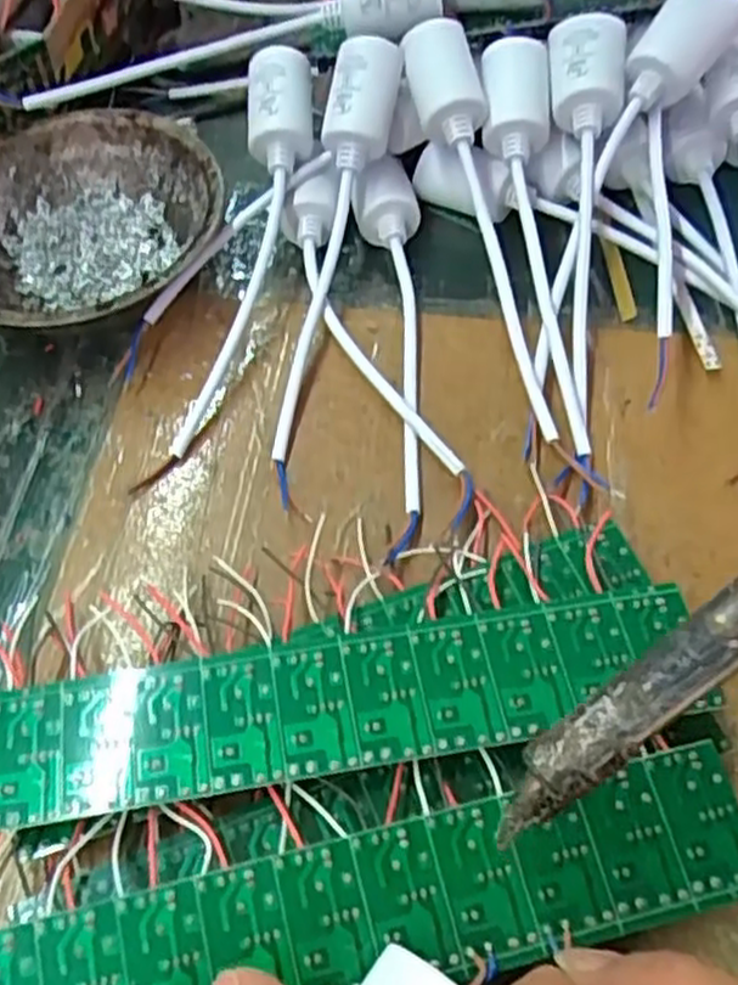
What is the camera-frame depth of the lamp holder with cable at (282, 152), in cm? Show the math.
Opposite edges: (282, 46), (165, 475)
Physical size parallel to the image plane ≈ 18.6 cm
Size in pixels = √((282 − 165)² + (475 − 46)²) = 445 px
Focal length ≈ 880 px
Depth = focal length × physical size ÷ size in pixels = 880 × 18.6 ÷ 445 = 36.8 cm
